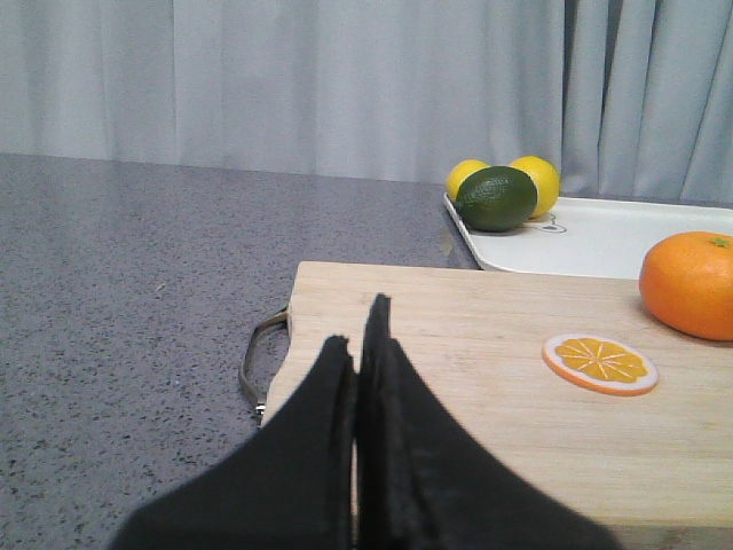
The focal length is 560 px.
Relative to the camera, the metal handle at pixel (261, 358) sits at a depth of 31.3 centimetres.
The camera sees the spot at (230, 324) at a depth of 34.8 centimetres.
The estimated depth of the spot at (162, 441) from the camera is 24.3 centimetres.
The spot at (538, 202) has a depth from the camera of 59.6 centimetres.
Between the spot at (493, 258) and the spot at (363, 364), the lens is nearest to the spot at (363, 364).
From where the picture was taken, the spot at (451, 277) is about 40.8 centimetres away.
